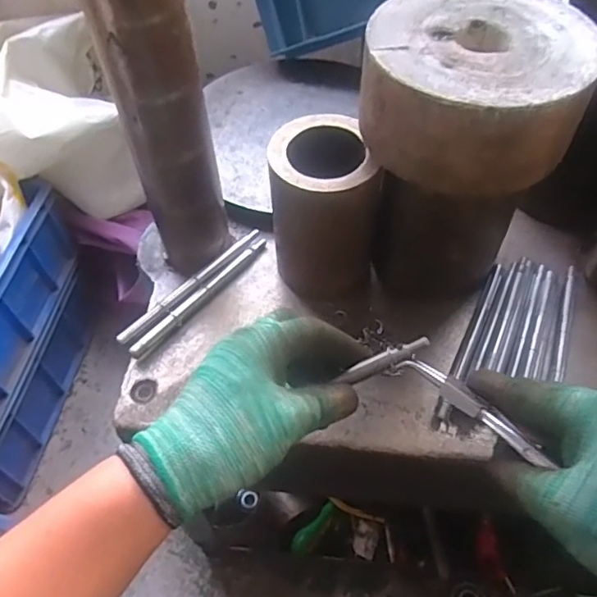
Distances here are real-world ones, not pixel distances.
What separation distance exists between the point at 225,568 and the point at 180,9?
70.3cm

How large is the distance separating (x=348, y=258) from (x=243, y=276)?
0.11 m

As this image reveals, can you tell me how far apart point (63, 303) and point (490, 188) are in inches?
28.92

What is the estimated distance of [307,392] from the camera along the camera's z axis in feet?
1.11

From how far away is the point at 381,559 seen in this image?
2.489 ft

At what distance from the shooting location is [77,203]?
2.844 ft

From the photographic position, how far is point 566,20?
0.36m

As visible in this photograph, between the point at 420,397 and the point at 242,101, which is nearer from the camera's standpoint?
the point at 420,397

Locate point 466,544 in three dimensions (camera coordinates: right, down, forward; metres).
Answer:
(0.227, 0.334, 0.750)

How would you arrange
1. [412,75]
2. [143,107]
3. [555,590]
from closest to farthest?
[412,75], [143,107], [555,590]

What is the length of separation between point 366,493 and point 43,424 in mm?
511

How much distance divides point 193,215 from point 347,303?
0.16 m

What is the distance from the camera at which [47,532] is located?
0.918 ft

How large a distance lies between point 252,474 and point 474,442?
7.84 inches

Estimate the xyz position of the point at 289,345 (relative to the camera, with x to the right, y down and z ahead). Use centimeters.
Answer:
(-0.6, 2.9, 33.8)

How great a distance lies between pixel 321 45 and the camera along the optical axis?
0.64m

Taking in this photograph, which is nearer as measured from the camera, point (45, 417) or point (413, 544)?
point (413, 544)

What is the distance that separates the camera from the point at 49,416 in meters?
0.89

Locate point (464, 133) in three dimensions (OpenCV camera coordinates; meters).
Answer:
(0.097, -0.097, 0.324)

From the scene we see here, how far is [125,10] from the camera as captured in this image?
0.33 meters

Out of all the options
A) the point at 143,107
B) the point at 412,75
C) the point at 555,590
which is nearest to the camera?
the point at 412,75

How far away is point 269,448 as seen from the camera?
0.31m

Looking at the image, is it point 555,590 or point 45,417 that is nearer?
point 555,590
